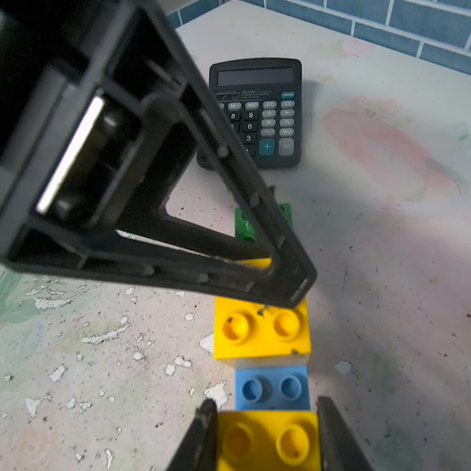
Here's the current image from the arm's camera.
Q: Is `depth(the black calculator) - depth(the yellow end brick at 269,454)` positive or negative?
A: Positive.
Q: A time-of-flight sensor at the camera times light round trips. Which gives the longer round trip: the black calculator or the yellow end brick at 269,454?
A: The black calculator.
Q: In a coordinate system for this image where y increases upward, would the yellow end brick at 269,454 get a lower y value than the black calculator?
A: Yes.
